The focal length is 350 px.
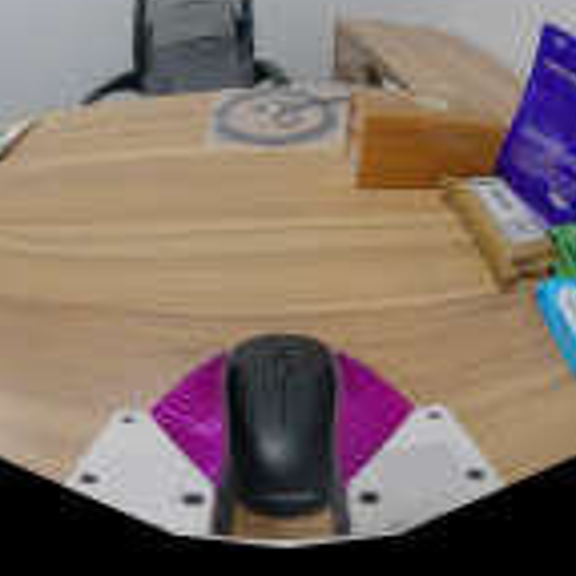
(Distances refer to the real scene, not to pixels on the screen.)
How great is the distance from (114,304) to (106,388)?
0.065m

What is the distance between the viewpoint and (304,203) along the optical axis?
30.3 cm

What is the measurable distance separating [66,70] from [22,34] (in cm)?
37.8

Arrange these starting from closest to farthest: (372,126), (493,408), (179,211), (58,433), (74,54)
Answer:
(58,433), (493,408), (372,126), (179,211), (74,54)

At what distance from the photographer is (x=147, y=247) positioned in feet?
0.872

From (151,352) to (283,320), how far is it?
0.292ft

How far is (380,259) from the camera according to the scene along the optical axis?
0.871 ft

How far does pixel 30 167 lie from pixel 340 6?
144.4 cm

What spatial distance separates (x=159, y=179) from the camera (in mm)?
321

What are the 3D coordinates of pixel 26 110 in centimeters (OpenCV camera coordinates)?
(-147.7, -90.3, 135.5)

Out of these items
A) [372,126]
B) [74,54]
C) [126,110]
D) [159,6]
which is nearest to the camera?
[372,126]

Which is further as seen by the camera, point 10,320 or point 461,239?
point 461,239

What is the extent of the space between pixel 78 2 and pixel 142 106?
1.357 meters

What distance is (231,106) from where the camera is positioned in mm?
422

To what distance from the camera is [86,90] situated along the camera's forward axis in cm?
135.2

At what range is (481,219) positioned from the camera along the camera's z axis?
25.9 centimetres

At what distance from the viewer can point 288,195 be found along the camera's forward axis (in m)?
0.309

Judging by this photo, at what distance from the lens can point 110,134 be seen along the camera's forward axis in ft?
1.246

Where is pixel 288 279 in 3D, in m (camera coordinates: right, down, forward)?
(0.000, -0.006, 0.252)

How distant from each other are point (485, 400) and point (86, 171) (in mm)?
427

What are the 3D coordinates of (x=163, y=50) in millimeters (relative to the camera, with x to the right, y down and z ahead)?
(-380, -690, 825)

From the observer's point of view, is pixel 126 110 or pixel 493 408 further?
pixel 126 110

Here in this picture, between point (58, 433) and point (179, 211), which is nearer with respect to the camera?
point (58, 433)
